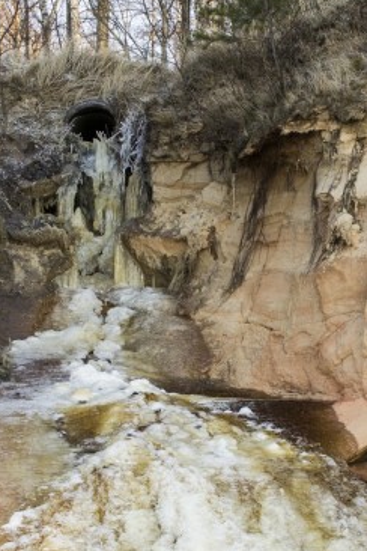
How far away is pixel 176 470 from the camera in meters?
5.75

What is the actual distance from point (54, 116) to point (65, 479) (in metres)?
8.59

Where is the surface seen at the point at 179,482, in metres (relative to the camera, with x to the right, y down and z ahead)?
(-0.03, 1.42, 5.63)

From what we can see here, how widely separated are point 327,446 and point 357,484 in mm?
587

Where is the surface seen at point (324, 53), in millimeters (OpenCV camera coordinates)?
(1606, -2531, 9403)

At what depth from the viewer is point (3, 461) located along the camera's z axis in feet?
19.1

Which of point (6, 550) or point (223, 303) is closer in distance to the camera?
point (6, 550)

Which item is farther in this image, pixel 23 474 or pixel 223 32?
pixel 223 32

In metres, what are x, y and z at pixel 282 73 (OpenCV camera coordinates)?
(1.15, -2.37, 9.65)

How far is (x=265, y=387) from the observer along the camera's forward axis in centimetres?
828

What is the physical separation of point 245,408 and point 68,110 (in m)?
7.34

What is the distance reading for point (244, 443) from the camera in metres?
6.50

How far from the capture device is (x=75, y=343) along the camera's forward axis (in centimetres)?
887

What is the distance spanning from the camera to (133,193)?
37.4 feet

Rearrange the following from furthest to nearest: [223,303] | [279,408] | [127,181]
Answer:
[127,181] → [223,303] → [279,408]

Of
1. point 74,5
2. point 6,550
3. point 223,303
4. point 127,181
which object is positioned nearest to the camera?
point 6,550

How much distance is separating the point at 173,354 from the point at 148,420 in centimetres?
230

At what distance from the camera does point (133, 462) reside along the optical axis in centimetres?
575

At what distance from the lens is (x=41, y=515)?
17.0ft

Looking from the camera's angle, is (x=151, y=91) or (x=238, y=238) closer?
(x=238, y=238)

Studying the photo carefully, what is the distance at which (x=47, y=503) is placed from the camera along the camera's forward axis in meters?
5.30

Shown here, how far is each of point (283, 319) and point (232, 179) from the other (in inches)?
91.8

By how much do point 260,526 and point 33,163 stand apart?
7.76 metres
